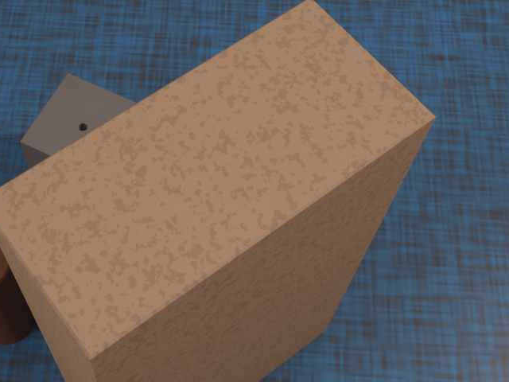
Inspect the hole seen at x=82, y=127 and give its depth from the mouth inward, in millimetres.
4 mm

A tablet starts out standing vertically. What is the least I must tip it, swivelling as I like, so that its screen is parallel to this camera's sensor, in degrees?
62 degrees

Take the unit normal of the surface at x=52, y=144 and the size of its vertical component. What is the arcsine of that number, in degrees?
90 degrees

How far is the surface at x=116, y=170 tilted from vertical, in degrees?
90 degrees

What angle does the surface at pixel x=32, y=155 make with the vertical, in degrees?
0 degrees

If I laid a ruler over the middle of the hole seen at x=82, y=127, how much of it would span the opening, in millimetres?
5 mm

